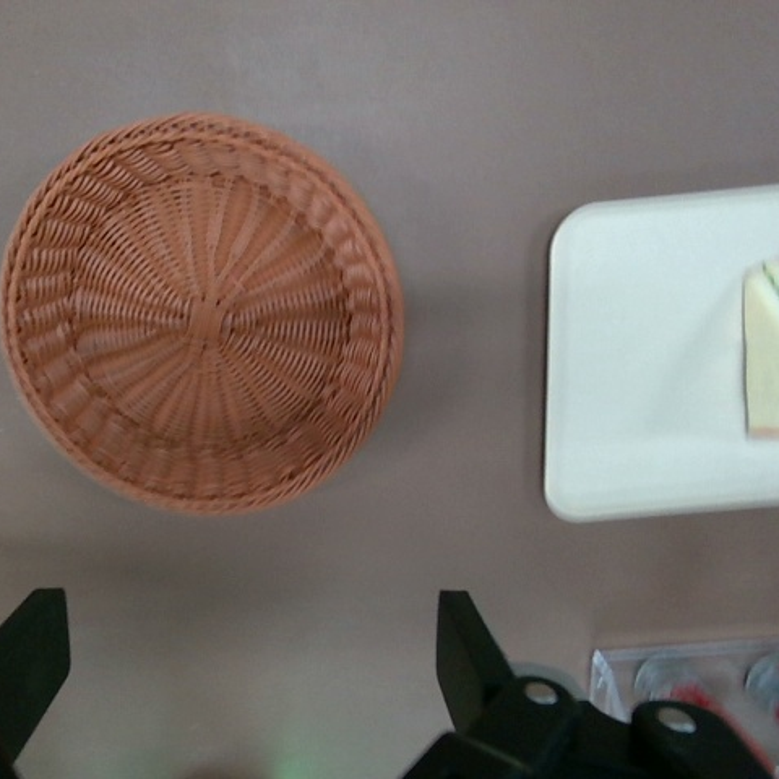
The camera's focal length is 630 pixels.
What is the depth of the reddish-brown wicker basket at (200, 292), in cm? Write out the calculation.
Real size ~ 28.9 cm
Edges: (56, 168), (347, 459)
Apparent size = sqrt((347 - 56)**2 + (459 - 168)**2) = 412 px
Distance from the camera = focal length * real size / apparent size = 630 * 28.9 / 412 = 44.2 cm
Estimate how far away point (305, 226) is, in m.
0.472
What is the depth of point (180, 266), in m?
0.480
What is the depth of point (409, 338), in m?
0.512
